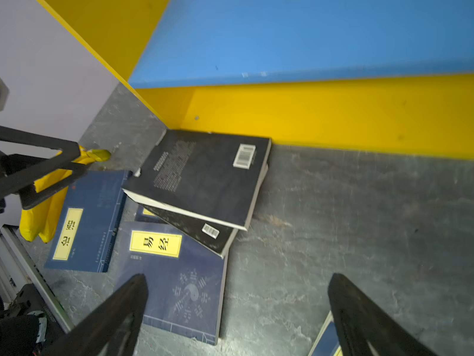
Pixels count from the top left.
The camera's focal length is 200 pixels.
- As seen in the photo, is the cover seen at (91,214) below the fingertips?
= no
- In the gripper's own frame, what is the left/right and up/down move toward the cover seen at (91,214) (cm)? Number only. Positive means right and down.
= (-29.1, 16.6)
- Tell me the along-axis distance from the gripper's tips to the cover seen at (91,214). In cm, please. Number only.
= 26.4
